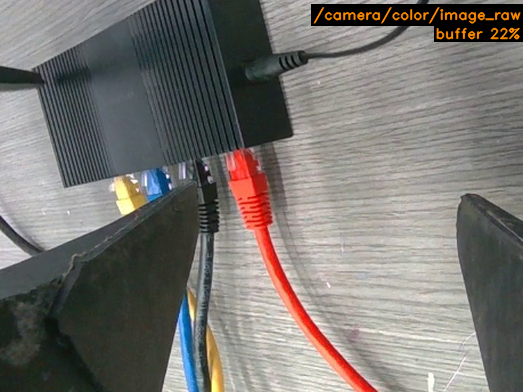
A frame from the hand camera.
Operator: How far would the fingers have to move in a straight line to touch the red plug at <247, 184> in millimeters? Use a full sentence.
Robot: The separation between the fingertips and the red plug at <247, 184> measures 54 millimetres.
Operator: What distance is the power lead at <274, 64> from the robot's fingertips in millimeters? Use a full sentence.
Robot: The power lead at <274, 64> sits 58 millimetres from the gripper's fingertips.
